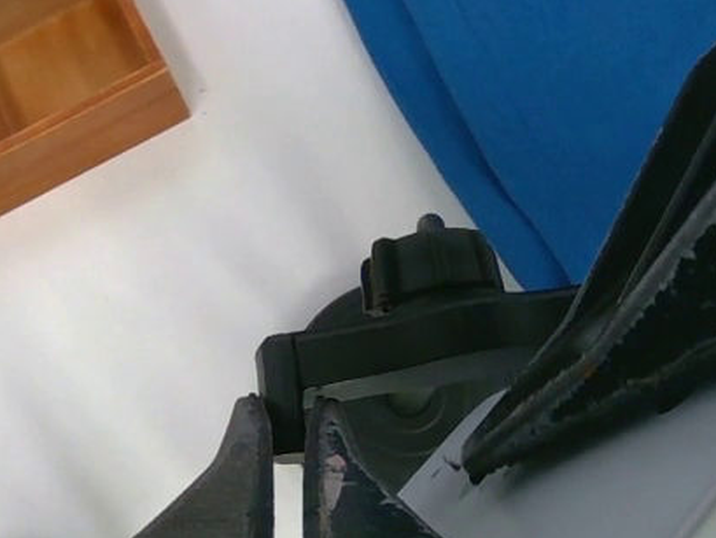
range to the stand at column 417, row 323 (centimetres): 14.6
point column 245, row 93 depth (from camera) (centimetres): 39.2
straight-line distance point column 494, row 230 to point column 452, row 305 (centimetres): 20.5
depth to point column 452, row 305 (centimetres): 14.9
